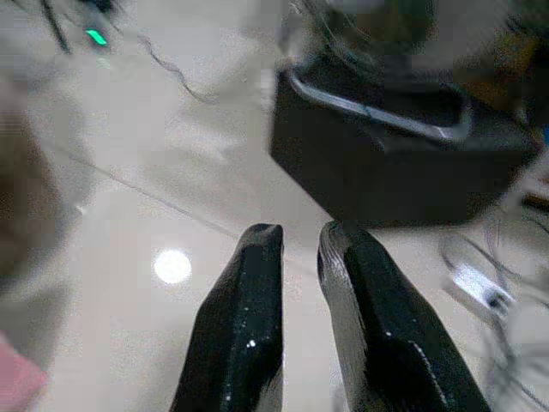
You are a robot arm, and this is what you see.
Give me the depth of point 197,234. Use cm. 94.3 centimeters or so.
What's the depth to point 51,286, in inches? Estimated at 33.4 inches.
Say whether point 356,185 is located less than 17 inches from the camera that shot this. no
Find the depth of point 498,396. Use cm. It's roughly 73.0 centimeters from the lens.
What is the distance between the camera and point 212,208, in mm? Point 212,208 sits about 1001 millimeters away.
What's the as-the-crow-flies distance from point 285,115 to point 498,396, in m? 0.820 meters
